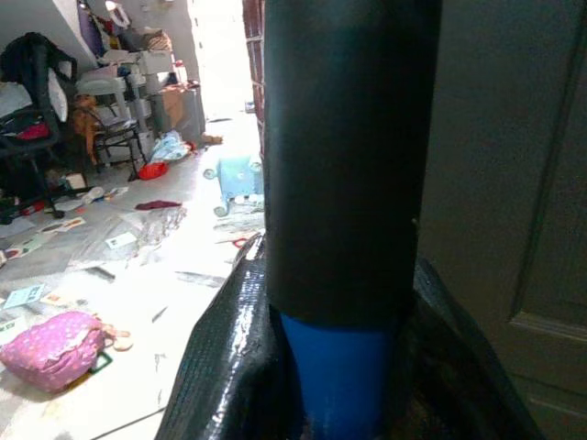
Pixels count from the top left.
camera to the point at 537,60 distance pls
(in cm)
It's 28.1 cm away.
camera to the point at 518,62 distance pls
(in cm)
It's 28.7 cm away.
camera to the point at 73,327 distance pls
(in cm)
It's 112.6 cm away.
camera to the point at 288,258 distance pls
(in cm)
It's 6.1 cm away.
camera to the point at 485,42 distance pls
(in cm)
It's 29.1 cm away.
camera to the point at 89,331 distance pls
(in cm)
It's 113.4 cm away.
